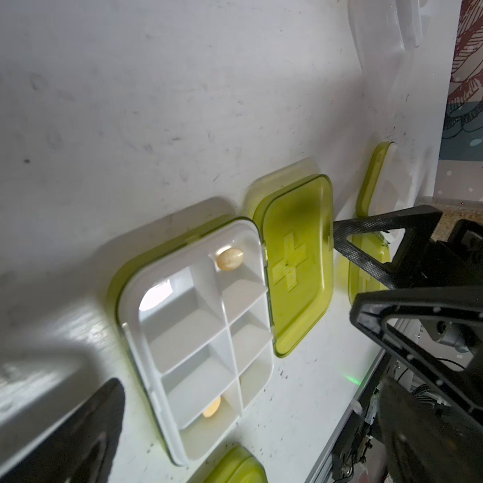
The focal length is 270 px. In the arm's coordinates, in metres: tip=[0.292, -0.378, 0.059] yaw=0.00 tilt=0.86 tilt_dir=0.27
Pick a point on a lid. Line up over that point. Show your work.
Lid: pixel (295, 213)
Where the gripper would land: (180, 339)
Gap right in the image ≈ 0.080 m
Gap up in the image ≈ 0.043 m
Image right, in the arm's axes = (cos(yaw), sin(yaw)) = (cos(0.00), sin(0.00)) = (1.000, 0.000)
Image up, in the arm's axes = (-sin(yaw), cos(yaw)) = (0.000, 1.000)
Move = gap right * image right + gap up * image up = 0.080 * (1.000, 0.000) + 0.043 * (0.000, 1.000) = (0.080, 0.043) m
Target = tip + move = (0.292, -0.378) + (0.080, 0.043) = (0.372, -0.335) m
Length of the move = sqrt(0.080^2 + 0.043^2) = 0.091 m
Lined up before the move (within 0.02 m)? 0.091 >= 0.02, so no
